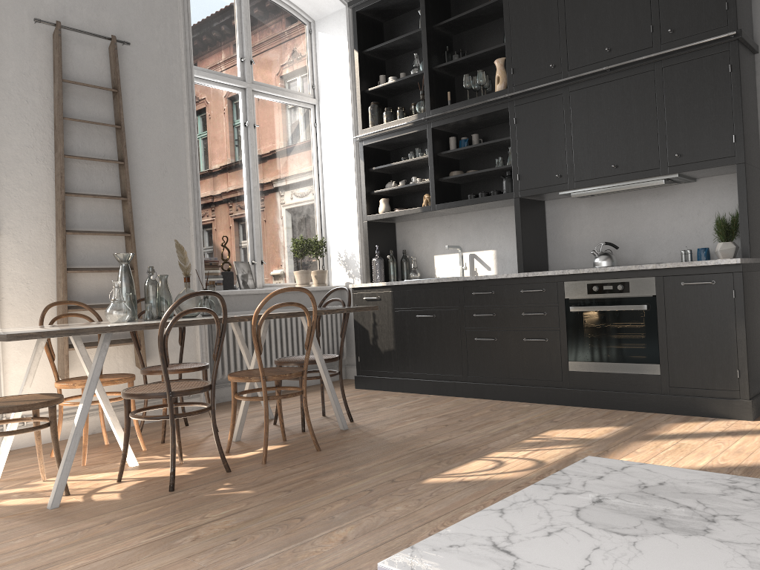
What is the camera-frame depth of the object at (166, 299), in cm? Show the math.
Opposite edges: (162, 274), (161, 318)
Actual span across the line of sight ≈ 25.5 cm
Span in pixels = √((162 - 161)² + (318 - 274)²) = 44 px
Focal length ≈ 660 px
Distance from the camera = focal length · actual span / span in pixels = 660 · 25.5 / 44 = 382.5 cm
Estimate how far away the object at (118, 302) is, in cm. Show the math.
Opposite edges: (117, 281), (117, 322)
Actual span across the line of sight ≈ 21.9 cm
Span in pixels = 322 - 281 = 41 px
Distance from the camera = focal length · actual span / span in pixels = 660 · 21.9 / 41 = 352.5 cm
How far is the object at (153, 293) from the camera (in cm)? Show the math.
Opposite edges: (151, 266), (152, 319)
Actual span across the line of sight ≈ 30.3 cm
Span in pixels = √((152 - 151)² + (319 - 266)²) = 53 px
Distance from the camera = focal length · actual span / span in pixels = 660 · 30.3 / 53 = 377.3 cm
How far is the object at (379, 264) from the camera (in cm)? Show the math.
Opposite edges: (376, 245), (378, 282)
Actual span across the line of sight ≈ 34.5 cm
Span in pixels = √((378 - 376)² + (282 - 245)²) = 37 px
Distance from the camera = focal length · actual span / span in pixels = 660 · 34.5 / 37 = 615.4 cm
